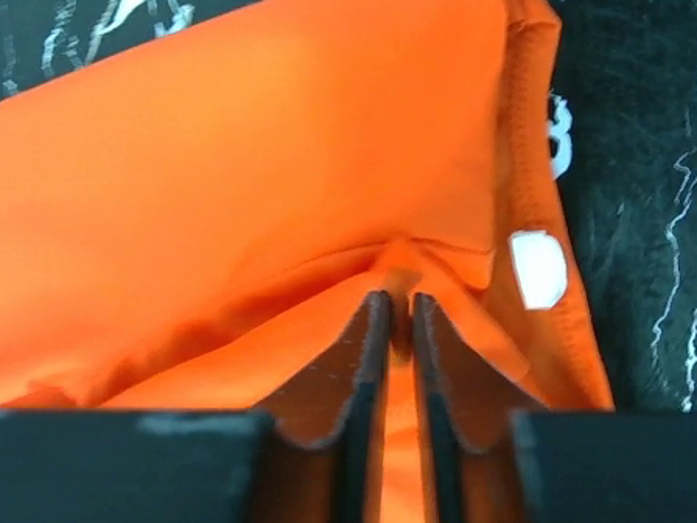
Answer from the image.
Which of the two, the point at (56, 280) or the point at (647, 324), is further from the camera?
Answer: The point at (56, 280).
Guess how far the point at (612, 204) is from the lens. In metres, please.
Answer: 0.196 m.
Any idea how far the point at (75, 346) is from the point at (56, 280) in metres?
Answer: 0.028 m.
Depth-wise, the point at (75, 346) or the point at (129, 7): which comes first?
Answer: The point at (129, 7).
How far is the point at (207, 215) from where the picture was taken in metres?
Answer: 0.228 m.
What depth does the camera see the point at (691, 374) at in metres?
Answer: 0.204 m.
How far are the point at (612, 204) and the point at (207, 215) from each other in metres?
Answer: 0.143 m.
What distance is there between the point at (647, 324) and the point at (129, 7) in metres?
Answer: 0.215 m.
